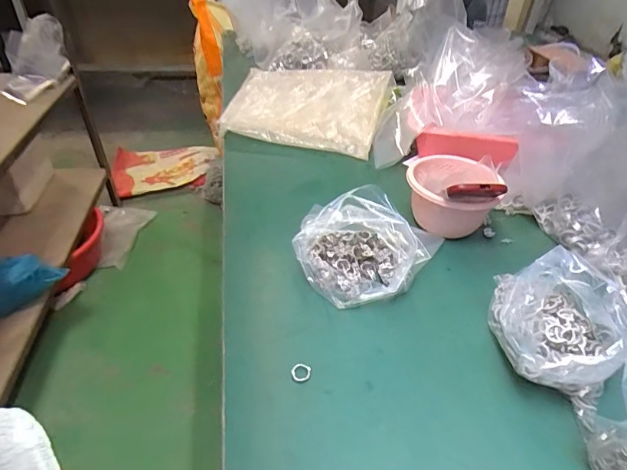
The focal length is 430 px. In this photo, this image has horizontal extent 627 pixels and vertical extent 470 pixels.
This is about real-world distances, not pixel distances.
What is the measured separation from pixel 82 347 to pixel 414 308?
1236 mm

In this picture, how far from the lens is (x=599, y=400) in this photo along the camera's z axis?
458 millimetres

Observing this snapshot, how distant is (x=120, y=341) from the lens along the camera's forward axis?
1.439m

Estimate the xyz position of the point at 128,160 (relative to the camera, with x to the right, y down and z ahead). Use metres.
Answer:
(-0.907, -0.368, 2.146)

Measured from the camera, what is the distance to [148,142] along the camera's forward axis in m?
2.213

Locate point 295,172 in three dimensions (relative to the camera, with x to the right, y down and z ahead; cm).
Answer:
(-3.3, -12.1, 82.9)

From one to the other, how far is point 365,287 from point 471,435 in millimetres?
211

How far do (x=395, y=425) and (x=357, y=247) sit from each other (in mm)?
265

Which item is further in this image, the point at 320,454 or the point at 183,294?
the point at 183,294

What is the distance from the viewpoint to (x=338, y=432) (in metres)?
0.429

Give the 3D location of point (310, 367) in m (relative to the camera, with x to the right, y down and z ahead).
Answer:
(-0.003, 0.149, 0.485)

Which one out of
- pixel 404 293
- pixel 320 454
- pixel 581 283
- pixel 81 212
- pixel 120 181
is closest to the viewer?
pixel 320 454

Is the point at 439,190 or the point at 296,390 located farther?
the point at 439,190

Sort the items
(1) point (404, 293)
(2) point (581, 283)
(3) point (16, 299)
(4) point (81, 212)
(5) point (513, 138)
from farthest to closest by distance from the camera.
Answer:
(4) point (81, 212)
(3) point (16, 299)
(5) point (513, 138)
(1) point (404, 293)
(2) point (581, 283)

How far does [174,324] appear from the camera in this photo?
4.924 ft

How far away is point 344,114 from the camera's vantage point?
2.952 ft

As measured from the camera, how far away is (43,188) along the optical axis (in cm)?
153.2

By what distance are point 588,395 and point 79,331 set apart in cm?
144.1

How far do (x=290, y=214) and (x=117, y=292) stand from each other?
1.029 meters

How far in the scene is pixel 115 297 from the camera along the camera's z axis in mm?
1528

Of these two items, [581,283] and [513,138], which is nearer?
[581,283]

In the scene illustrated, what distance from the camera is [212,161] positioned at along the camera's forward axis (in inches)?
78.62

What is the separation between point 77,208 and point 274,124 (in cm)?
99.6
